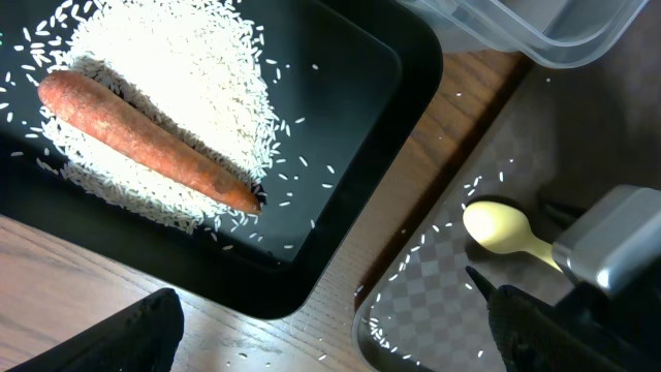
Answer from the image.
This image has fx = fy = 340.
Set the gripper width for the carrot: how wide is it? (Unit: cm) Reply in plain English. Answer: A gripper closing on the carrot needs an opening of about 2.2 cm.
